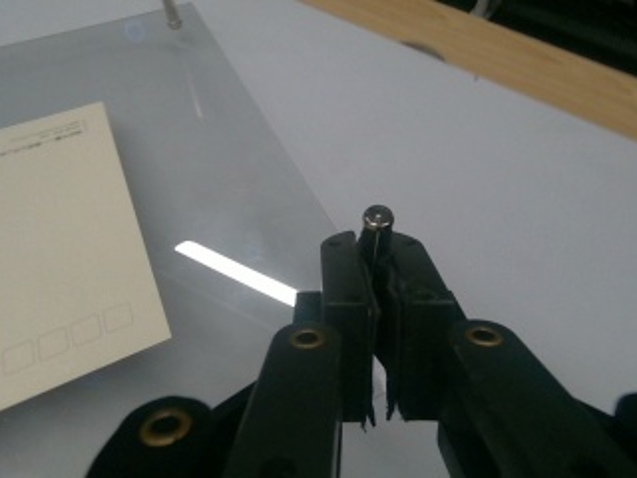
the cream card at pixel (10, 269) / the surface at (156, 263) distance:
6 centimetres
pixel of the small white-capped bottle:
no small white-capped bottle in this image
